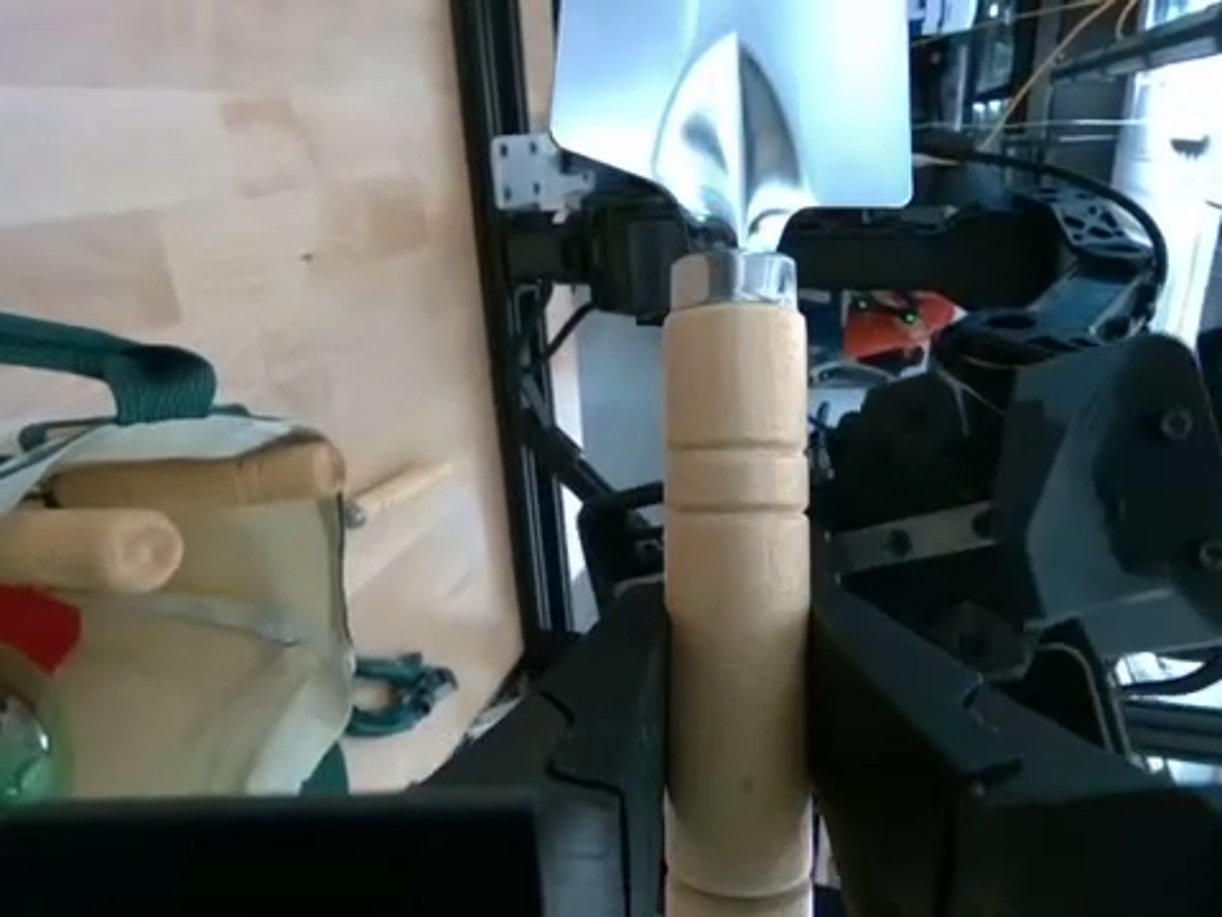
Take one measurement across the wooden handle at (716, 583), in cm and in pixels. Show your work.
True span ≈ 1.7 cm
Endpoints: (665, 584), (808, 582)
Span in the image = √((808 − 665)² + (584 − 582)²) = 143 px
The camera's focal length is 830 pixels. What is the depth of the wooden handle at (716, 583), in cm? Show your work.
Depth = focal length × true span ÷ span in the image = 830 × 1.7 ÷ 143 = 9.9 cm
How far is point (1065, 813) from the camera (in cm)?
4.5
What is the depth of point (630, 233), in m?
0.588
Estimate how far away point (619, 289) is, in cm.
60.8
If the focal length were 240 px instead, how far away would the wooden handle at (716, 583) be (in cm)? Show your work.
Depth = focal length × true span ÷ span in the image = 240 × 1.7 ÷ 143 = 2.9 cm
